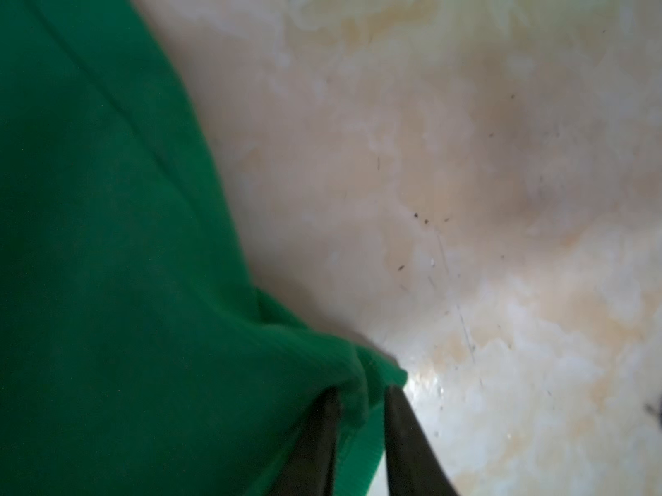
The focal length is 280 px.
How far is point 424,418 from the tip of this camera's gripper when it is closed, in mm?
44

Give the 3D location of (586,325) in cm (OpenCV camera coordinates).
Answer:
(12.8, 3.6, 12.7)

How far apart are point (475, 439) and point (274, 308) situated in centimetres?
10.4

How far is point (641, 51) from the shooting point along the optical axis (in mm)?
137

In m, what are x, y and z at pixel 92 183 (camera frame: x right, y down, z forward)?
(-0.079, -0.020, 0.102)

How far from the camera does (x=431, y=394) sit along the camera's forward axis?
0.118 meters

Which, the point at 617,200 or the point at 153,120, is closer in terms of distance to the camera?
the point at 153,120

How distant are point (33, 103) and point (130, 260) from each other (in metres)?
0.059

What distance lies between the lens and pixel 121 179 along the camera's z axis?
10.2 cm

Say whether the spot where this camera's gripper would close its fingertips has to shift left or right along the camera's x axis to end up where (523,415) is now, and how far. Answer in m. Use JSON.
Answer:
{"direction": "right", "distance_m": 0.081}

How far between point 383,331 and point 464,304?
0.128 feet

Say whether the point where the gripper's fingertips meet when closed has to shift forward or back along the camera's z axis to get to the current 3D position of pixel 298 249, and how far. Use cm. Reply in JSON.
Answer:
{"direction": "forward", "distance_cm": 2.1}

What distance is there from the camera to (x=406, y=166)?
12.1 cm

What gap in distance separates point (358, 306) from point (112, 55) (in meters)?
0.124

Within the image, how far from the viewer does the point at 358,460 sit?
10.7cm

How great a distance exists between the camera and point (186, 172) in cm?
10.6

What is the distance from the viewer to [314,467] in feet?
0.203

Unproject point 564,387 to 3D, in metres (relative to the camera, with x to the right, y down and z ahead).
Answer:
(0.113, 0.063, 0.125)

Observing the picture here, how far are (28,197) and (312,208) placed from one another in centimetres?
9.2

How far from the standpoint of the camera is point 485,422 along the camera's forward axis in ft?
0.394

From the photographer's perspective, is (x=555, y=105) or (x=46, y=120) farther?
(x=555, y=105)

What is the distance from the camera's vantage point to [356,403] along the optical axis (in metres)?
0.096

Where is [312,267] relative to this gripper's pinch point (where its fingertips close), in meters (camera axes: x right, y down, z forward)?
(-0.016, -0.043, 0.021)

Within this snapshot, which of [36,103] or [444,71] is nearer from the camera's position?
[36,103]
